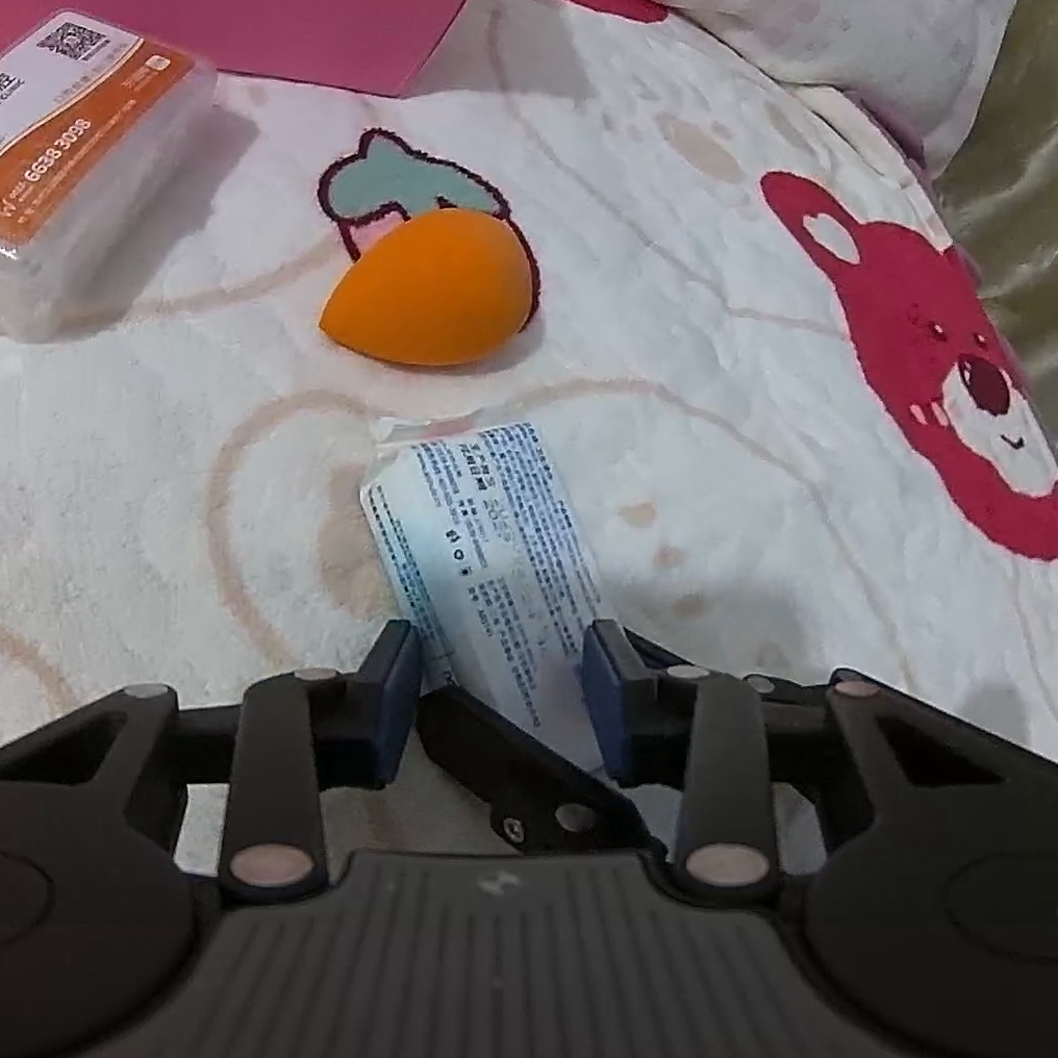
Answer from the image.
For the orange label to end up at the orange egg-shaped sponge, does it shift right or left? right
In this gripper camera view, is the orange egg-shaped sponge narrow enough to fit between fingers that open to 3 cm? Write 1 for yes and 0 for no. 0
